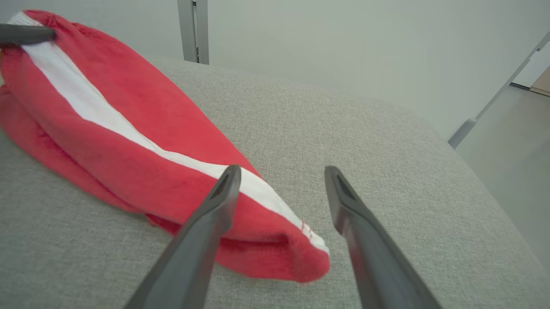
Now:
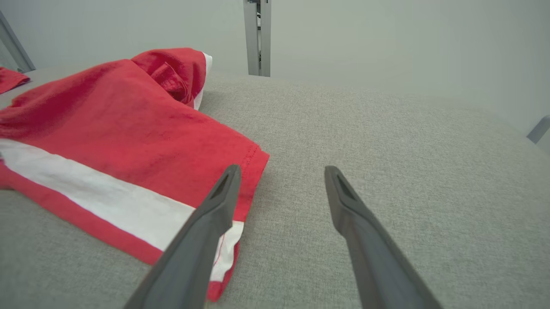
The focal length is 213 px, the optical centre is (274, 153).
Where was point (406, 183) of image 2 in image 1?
[315, 200]
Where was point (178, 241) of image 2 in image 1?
on the gripper
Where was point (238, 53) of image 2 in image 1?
[171, 33]
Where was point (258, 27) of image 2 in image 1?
[194, 3]
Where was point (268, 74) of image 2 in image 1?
[207, 61]
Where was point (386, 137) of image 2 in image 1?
[304, 144]
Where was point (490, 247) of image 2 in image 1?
hidden
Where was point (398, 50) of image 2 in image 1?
[341, 47]
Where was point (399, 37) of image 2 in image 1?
[342, 33]
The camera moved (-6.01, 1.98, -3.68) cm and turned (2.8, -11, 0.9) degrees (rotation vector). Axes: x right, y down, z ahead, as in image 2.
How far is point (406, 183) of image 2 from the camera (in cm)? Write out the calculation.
Same point in image 1: (315, 200)
Lens distortion: small
Without the rotation = (315, 200) rotated by (-2.8, 11, -0.9) degrees = (361, 213)
Disparity in x = 361 - 406 = -45 px
Pixels from centre = 361 - 274 = 87 px
Depth = (focal length · move right - pixels from centre · move ahead) / disparity = (213 · (-6.01) - 87 · (-3.68)) / (-45) = (-1280.13 - (-320.16)) / (-45) = -959.97 / (-45) = 21.3 cm
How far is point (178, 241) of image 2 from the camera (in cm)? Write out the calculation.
Same point in image 1: it moves with the camera, so can't triangulate
Estimated depth ≈ 6.4 cm
